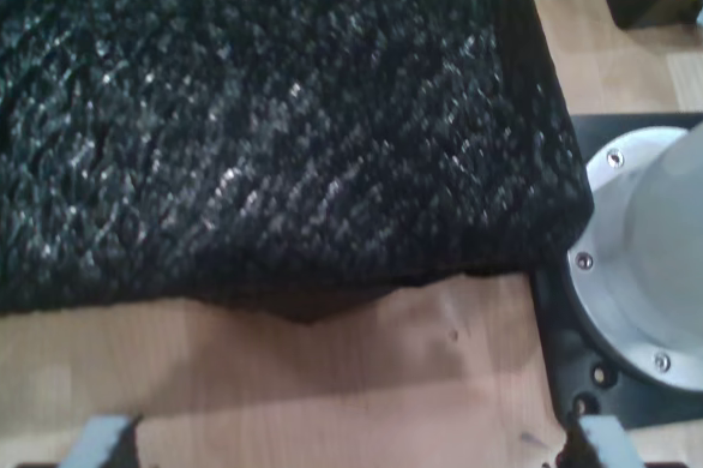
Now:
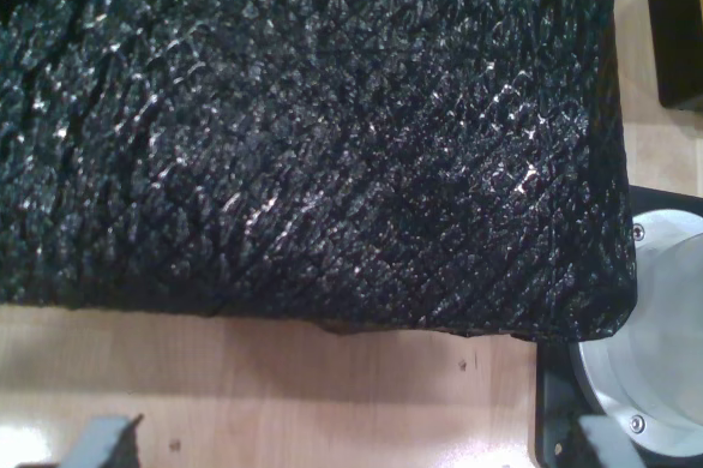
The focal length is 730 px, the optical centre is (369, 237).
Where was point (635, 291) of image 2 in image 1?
[590, 199]
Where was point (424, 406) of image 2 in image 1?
[419, 385]
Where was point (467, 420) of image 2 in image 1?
[471, 392]
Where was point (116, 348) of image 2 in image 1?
[76, 381]
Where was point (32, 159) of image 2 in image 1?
out of view
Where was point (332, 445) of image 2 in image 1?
[326, 443]
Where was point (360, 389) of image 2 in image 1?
[345, 379]
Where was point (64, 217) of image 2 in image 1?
out of view
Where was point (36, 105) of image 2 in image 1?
out of view
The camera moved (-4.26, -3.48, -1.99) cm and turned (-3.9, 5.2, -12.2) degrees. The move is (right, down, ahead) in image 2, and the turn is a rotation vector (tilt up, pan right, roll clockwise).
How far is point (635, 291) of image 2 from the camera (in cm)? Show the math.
Same point in image 1: (590, 199)
Lens distortion: small
Without the rotation = (590, 199) rotated by (3.9, -5.2, 12.2) degrees = (529, 191)
Disparity in x = 529 - 635 = -106 px
Pixels from centre = 529 - 369 = 160 px
Depth = (focal length * move right - pixels from centre * move ahead) / disparity = (730 * (-4.26) - 160 * (-1.99)) / (-106) = (-3109.8 - (-318.4)) / (-106) = -2791.4 / (-106) = 26.3 cm
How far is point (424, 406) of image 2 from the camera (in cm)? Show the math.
Same point in image 1: (419, 385)
Lens distortion: small
Without the rotation = (419, 385) rotated by (3.9, -5.2, 12.2) degrees = (326, 334)
Disparity in x = 326 - 424 = -98 px
Pixels from centre = 326 - 369 = -43 px
Depth = (focal length * move right - pixels from centre * move ahead) / disparity = (730 * (-4.26) - (-43) * (-1.99)) / (-98) = (-3109.8 - 85.57) / (-98) = -3195.37 / (-98) = 32.6 cm
